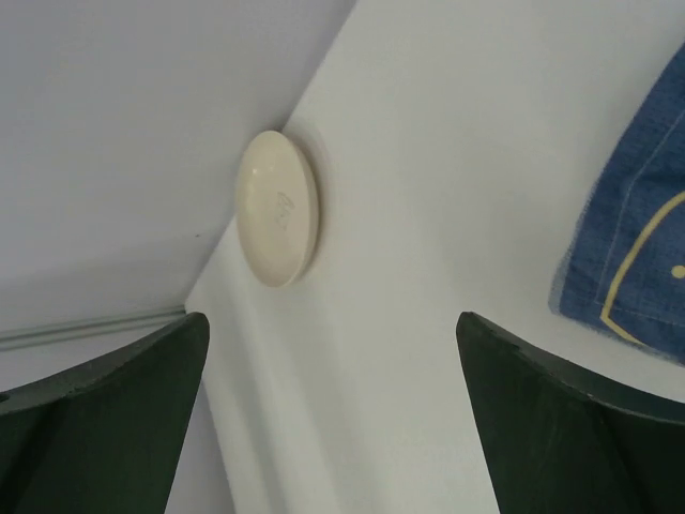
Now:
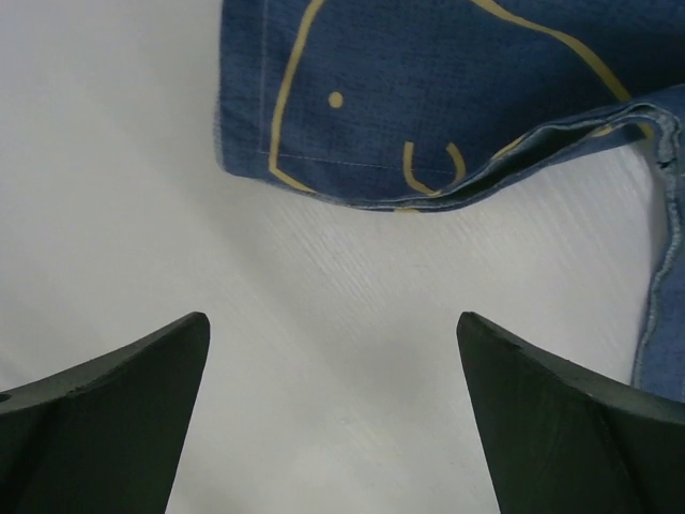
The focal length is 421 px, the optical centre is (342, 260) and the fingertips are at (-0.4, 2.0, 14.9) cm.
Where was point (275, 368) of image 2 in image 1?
out of view
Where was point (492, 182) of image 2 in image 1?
out of view
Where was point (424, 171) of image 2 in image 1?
out of view
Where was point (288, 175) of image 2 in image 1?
[618, 325]
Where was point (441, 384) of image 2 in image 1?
out of view
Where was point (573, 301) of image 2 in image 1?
out of view
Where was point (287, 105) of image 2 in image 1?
[629, 270]
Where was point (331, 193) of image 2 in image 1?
[661, 348]
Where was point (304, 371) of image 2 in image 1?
out of view
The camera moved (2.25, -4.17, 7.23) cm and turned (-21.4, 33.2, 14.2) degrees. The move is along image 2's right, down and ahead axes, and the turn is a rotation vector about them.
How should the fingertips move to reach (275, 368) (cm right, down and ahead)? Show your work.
Match in image 1: out of view, so can't triangulate
Depth ≈ 29.4 cm
Right of the camera = (x - centre x) · depth / focal length = (275 - 342) · 29.4 / 421 = -4.7 cm
Down from the camera = (y - centre y) · depth / focal length = (368 - 260) · 29.4 / 421 = 7.5 cm
From the fingertips = (right, down, depth) - fingertips = (-4.7, 7.5, 29.4) - (-0.4, 2.0, 14.9) = (-4.3, 5.5, 14.5) cm
Between the fingers? no
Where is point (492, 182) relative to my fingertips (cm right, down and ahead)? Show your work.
Match in image 1: out of view, so can't triangulate
Depth ≈ 16.0 cm
Right of the camera = (x - centre x) · depth / focal length = (492 - 342) · 16.0 / 421 = 5.7 cm
Down from the camera = (y - centre y) · depth / focal length = (182 - 260) · 16.0 / 421 = -3.0 cm
From the fingertips = (right, down, depth) - fingertips = (5.7, -3.0, 16.0) - (-0.4, 2.0, 14.9) = (6.1, -5.0, 1.1) cm
Between the fingers? no
